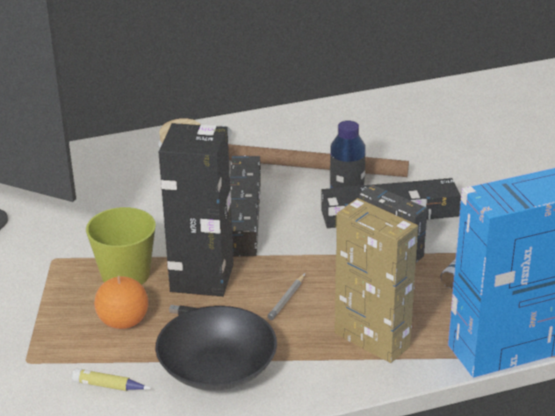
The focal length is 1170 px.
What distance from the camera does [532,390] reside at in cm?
269.7

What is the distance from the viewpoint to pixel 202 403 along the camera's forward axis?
133.0 cm

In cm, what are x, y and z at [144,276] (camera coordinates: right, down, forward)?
(-17.1, 8.9, 150.6)

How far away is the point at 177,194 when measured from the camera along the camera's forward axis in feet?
4.621

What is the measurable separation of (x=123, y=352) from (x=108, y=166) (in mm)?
427

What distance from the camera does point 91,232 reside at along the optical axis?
1.497 meters

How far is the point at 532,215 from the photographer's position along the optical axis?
1250 millimetres

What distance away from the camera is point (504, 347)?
4.423 ft

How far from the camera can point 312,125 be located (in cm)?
184.6

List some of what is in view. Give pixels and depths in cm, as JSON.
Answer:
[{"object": "cup", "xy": [122, 233], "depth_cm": 153.4}, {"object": "bowl", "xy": [216, 347], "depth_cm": 140.2}, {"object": "box", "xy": [197, 208], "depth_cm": 141.6}]

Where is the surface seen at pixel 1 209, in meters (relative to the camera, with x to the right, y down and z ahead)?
(-0.388, 0.002, 1.643)

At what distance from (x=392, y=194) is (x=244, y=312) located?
26.9 cm

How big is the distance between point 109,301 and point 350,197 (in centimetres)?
38.6

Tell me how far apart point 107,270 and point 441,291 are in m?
0.424

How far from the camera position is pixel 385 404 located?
1.328 m
